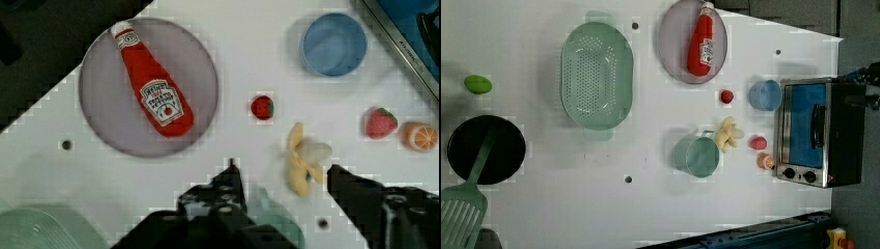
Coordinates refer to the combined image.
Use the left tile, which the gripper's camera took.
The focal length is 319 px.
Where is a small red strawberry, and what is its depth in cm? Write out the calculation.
Location: (262, 107)
Edge pixels: (261, 95), (261, 119)
Apparent size = 119 - 95 = 24 px
Actual size: about 4.4 cm
Depth = focal length * actual size / apparent size = 319 * 4.4 / 24 = 58.5 cm
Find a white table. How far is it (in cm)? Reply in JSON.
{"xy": [248, 51], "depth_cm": 59.6}
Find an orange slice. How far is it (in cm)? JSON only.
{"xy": [420, 136], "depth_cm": 58.6}
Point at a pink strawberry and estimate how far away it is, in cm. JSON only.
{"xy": [380, 122], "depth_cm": 58.0}
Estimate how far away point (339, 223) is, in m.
0.602
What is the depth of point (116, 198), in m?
0.583
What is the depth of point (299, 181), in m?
0.587
